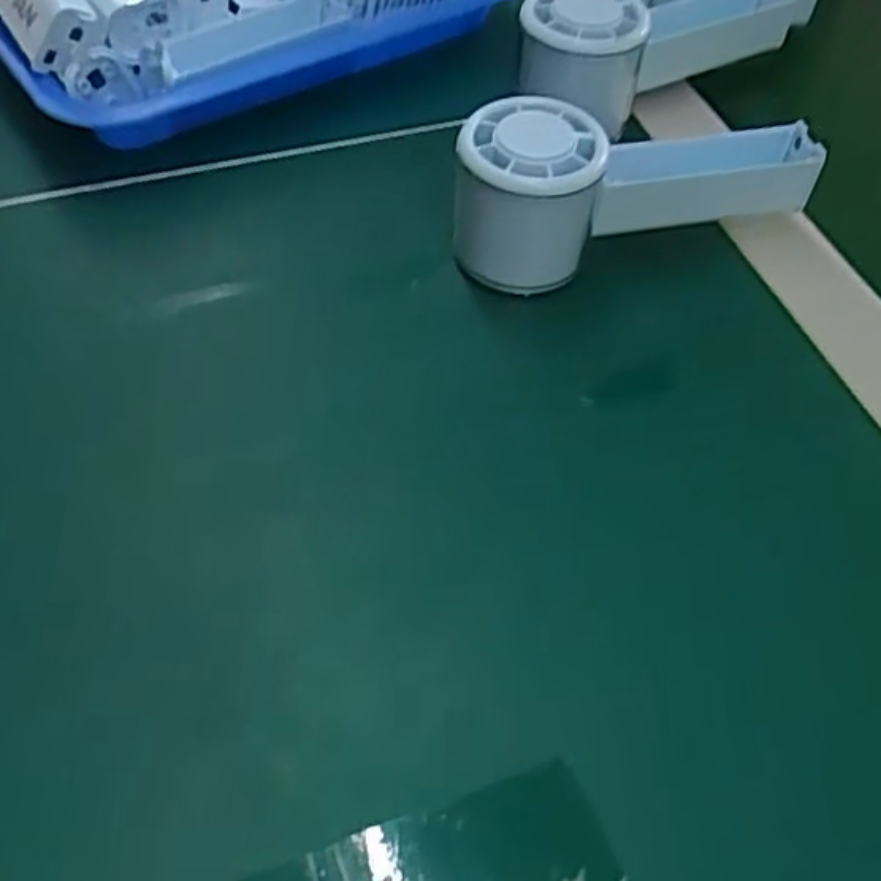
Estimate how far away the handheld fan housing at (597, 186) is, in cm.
38.2
